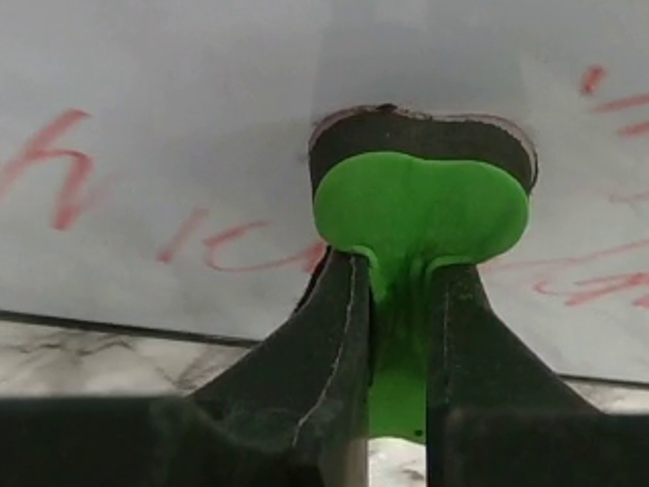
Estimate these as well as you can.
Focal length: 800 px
1. depth from camera for the green eraser at (416,199)
In cm, please. Roughly is fine. Reply in plain English.
The camera sees the green eraser at (416,199) at a depth of 12 cm.
2. I'd like the distance from the camera to the spot at pixel (351,155). In cm, please. Roughly is fine. Reply in plain English.
The distance between the lens and the spot at pixel (351,155) is 12 cm.
3. Along the viewing direction, how far away is the spot at pixel (167,352) in cm? Roughly is fine. Reply in plain English.
The range from the camera to the spot at pixel (167,352) is 26 cm.
4. What distance is the spot at pixel (499,65) from the camera at in cm? Roughly is fine. Reply in plain English.
Seen from the camera, the spot at pixel (499,65) lies at a depth of 12 cm.
5. Determine whether the spot at pixel (78,459) is located at a distance greater than 8 cm from the camera.
no
6. What depth would a depth sensor at the camera report for the spot at pixel (242,124) in cm? Roughly is fine. Reply in plain English.
The spot at pixel (242,124) is at a depth of 13 cm.
7. Estimate the camera's range to the spot at pixel (627,19). In cm, please. Roughly is fine. Reply in plain English.
In this image, the depth of the spot at pixel (627,19) is roughly 11 cm.
